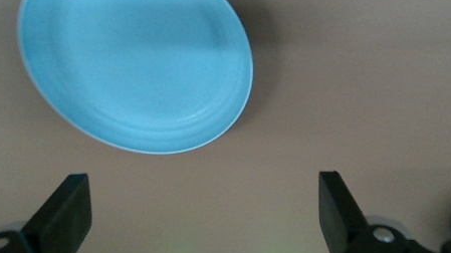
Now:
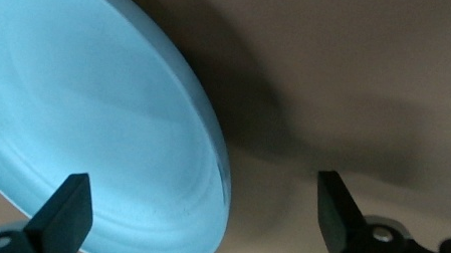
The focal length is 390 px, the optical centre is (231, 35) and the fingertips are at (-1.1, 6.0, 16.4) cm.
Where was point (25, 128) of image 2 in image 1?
[91, 79]
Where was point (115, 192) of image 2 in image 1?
[158, 108]
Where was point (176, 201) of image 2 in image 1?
[203, 99]
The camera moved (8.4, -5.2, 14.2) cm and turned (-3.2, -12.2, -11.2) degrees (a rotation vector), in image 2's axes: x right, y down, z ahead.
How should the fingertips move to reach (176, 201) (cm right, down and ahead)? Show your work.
Match in image 1: (203, 99)
Lens distortion: small
With the camera's turn undone = (203, 99) rotated by (3.2, 12.2, 11.2) degrees = (276, 79)
Shift in y = 79 - 201 = -122 px
Pixels from centre = 79 - 35 = 44 px
Depth = (focal length * move down - pixels from centre * move ahead) / shift = (390 * (-5.2) - 44 * 14.2) / (-122) = (-2028 - 624.8) / (-122) = -2652.8 / (-122) = 21.7 cm
Right of the camera = (x - centre x) * depth / focal length = (176 - 231) * 21.7 / 390 = -3.1 cm
Down from the camera = (y - centre y) * depth / focal length = (201 - 35) * 21.7 / 390 = 9.2 cm
Offset = (right, down, depth) - fingertips = (-3.1, 9.2, 21.7) - (-1.1, 6.0, 16.4) = (-2.0, 3.2, 5.3) cm
Would the fingertips close on that exact spot? no
